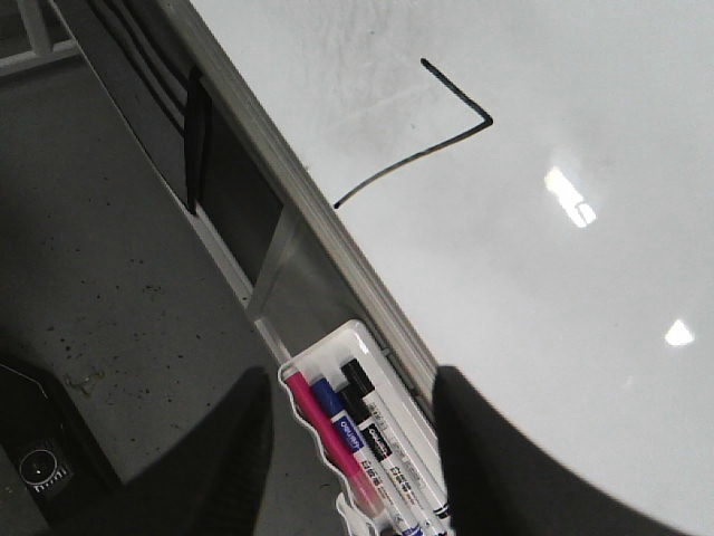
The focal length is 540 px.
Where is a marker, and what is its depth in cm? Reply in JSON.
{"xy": [368, 499], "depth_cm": 43.5}
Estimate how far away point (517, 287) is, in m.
0.29
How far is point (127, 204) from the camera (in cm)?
118.0
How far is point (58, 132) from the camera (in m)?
1.20
